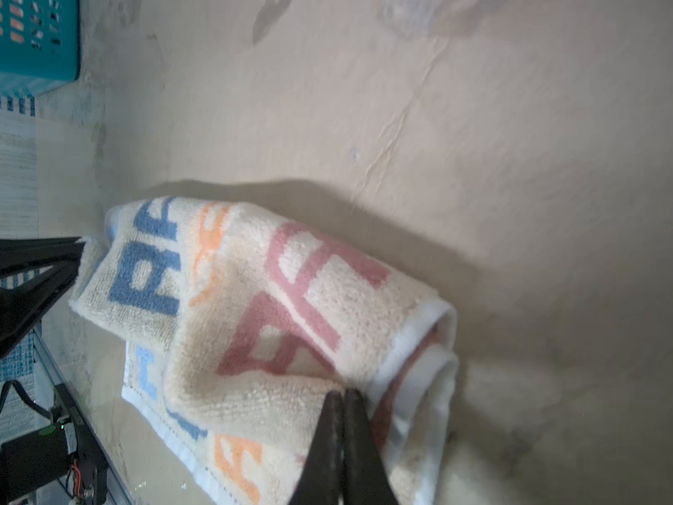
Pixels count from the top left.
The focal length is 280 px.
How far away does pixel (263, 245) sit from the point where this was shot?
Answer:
Around 11.5 centimeters.
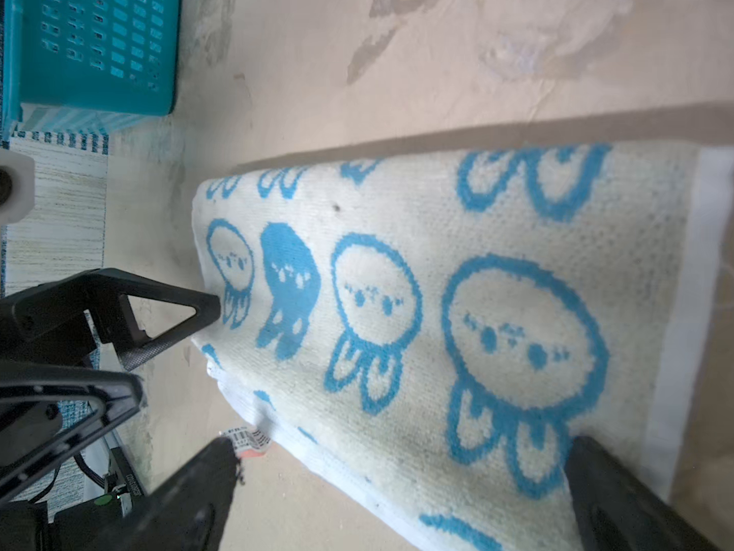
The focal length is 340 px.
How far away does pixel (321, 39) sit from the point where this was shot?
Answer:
Around 18.4 centimeters.
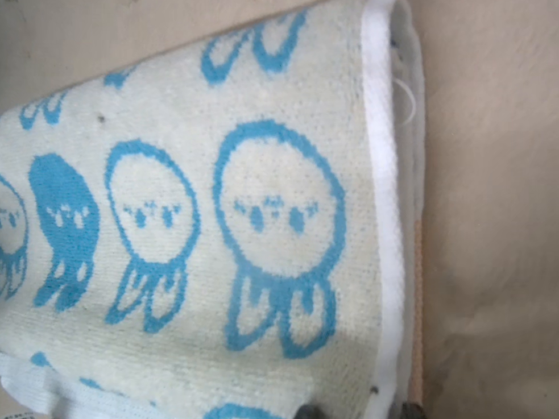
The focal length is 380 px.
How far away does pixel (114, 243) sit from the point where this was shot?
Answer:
Around 16.7 centimeters.
